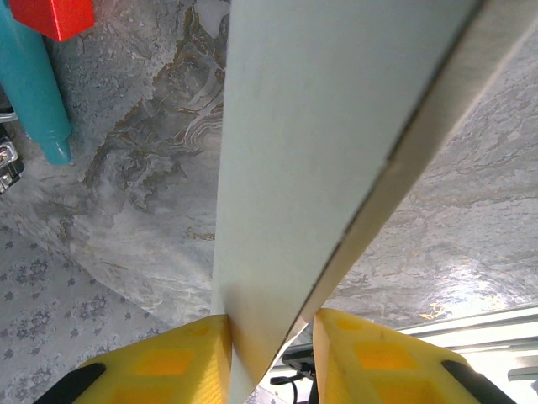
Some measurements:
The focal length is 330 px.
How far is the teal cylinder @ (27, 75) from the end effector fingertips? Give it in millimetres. 235mm.
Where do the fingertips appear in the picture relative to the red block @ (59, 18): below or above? Below.
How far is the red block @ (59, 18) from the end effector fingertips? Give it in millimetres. 192mm.
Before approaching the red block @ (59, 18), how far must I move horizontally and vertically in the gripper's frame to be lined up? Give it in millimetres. Left 113mm, up 86mm.
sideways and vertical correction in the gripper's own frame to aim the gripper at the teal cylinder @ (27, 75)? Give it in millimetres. Left 161mm, up 56mm.
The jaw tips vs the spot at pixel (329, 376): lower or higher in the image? Higher.
